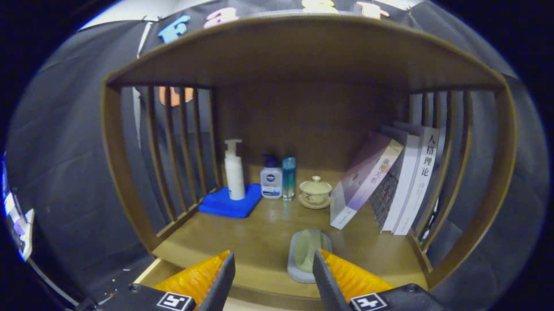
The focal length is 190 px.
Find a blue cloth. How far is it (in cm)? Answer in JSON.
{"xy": [216, 205], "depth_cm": 46.1}
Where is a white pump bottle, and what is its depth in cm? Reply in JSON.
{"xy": [234, 169], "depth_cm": 46.6}
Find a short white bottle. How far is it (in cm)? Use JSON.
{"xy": [272, 172], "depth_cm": 49.1}
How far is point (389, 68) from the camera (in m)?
0.190
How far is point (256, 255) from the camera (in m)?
0.316
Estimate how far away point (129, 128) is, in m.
0.786
